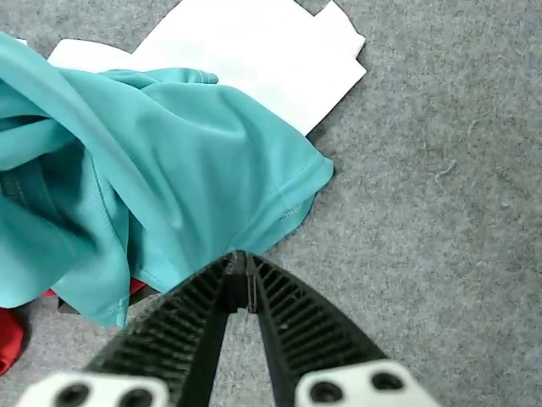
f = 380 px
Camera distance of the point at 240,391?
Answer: Roughly 29.3 centimeters.
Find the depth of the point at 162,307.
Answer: Roughly 10.1 centimeters.
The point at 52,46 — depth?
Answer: Roughly 29.2 centimeters.
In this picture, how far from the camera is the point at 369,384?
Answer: Roughly 7.3 centimeters.
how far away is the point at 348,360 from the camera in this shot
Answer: Roughly 8.2 centimeters.
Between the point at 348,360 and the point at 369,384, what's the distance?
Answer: Roughly 0.9 centimeters.
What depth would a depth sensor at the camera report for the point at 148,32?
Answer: Roughly 28.6 centimeters.
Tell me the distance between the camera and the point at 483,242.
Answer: Roughly 27.3 centimeters.
